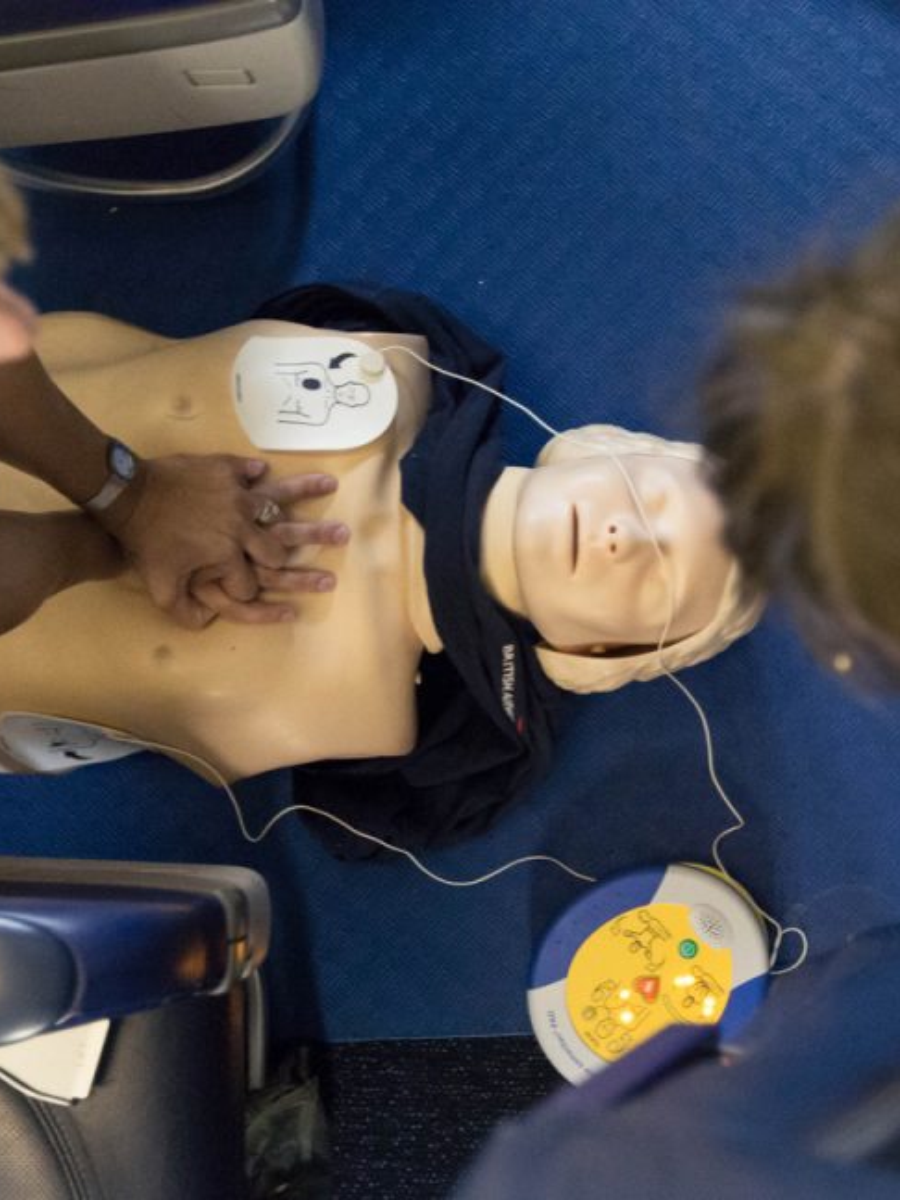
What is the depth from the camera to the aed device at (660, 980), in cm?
145.1
